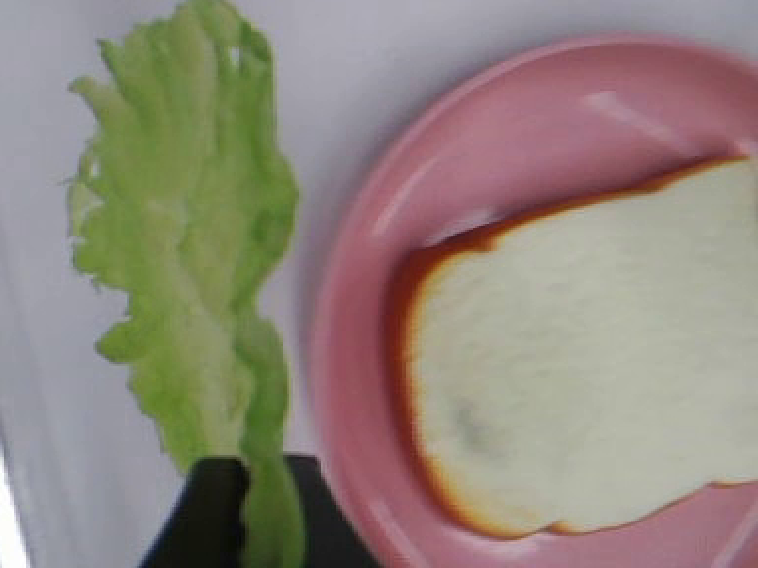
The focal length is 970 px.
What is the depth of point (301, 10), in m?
0.32
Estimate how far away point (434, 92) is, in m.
0.33
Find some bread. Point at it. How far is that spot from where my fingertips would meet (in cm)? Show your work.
Where the fingertips would meet: at (247, 528), depth: about 12.1 cm
Bread: at (592, 365), depth: about 30.4 cm
Forward = object depth - fingertip depth = 30.4 - 12.1 = 18.3 cm
Right of the fingertips: about 10.7 cm
Down from the fingertips: about -0.3 cm
Distance = sqrt(forward^2 + right^2 + down^2) = sqrt(18.3^2 + 10.7^2 + (-0.3)^2) = 21.2 cm
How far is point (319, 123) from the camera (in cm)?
32.3
